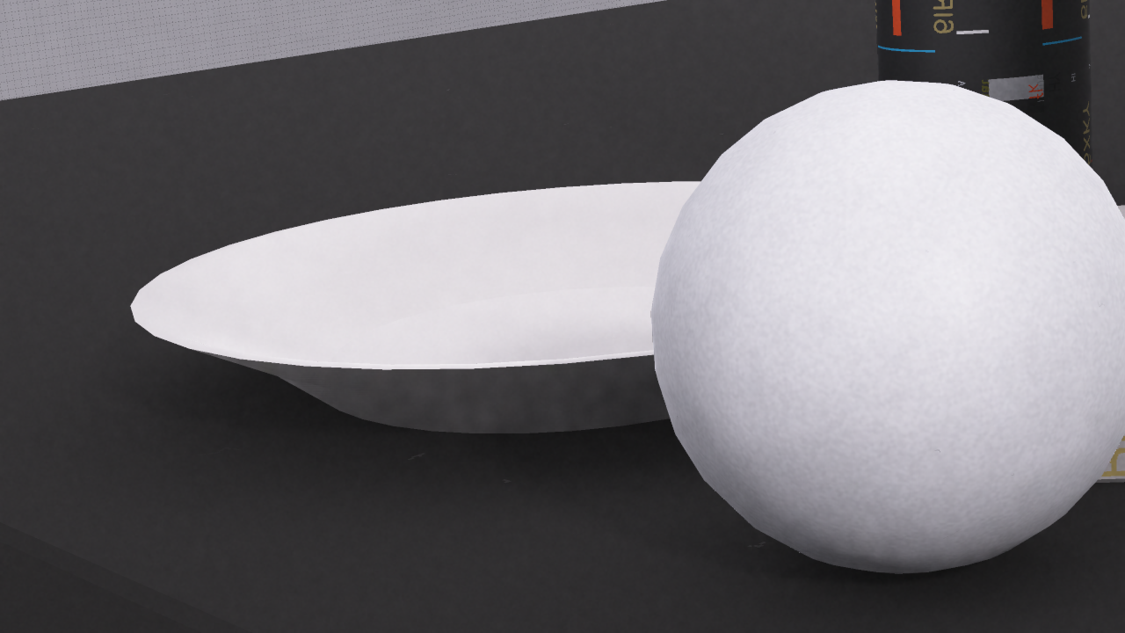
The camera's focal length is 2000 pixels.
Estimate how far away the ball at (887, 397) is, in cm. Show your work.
Real size ≈ 6.4 cm
Edge pixels: (887, 81), (887, 572)
Size in the image = 572 − 81 = 491 px
Depth = focal length × real size / size in the image = 2000 × 6.4 / 491 = 26.1 cm
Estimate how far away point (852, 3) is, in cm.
116.1
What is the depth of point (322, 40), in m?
3.272
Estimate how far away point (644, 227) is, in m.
0.464
